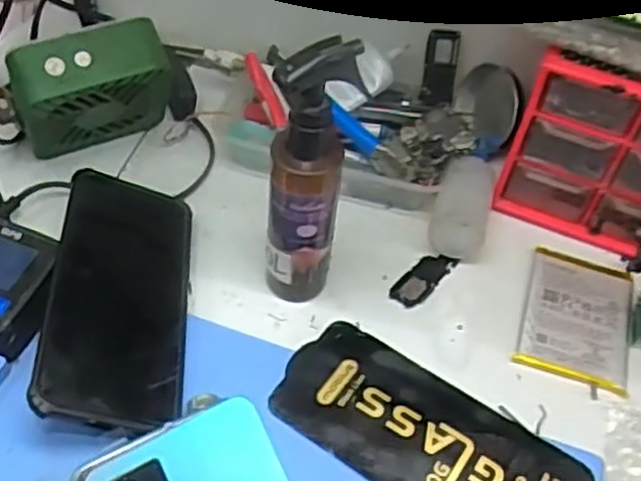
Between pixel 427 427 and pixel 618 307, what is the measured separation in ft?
0.52

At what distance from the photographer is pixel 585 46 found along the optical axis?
425mm

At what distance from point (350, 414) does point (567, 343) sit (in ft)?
0.46

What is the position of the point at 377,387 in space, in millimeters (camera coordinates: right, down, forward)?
(31, 81, 411)

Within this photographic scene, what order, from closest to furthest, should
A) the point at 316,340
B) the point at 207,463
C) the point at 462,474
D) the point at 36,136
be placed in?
the point at 207,463, the point at 462,474, the point at 316,340, the point at 36,136

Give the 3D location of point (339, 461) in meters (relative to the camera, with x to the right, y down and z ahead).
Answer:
(0.010, 0.112, 0.379)

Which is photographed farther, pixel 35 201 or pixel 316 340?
pixel 35 201

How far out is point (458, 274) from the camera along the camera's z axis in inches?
18.92

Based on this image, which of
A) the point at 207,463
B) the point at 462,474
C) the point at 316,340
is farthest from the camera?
the point at 316,340

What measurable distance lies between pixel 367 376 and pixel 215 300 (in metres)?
0.10

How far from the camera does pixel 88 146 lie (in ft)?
1.70

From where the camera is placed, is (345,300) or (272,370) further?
(345,300)

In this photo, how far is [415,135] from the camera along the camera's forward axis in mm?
512

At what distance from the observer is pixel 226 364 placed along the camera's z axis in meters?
0.42

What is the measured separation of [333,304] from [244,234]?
7.9cm

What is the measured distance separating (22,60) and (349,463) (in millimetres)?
300

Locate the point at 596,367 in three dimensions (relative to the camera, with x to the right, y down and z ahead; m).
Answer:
(0.159, 0.073, 0.437)

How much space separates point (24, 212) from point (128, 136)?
9.7 centimetres

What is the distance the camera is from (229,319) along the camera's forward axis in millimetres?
445

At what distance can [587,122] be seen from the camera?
0.47 metres

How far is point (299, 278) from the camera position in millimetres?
438

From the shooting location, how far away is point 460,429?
39.8 cm

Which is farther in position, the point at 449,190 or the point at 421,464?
the point at 449,190
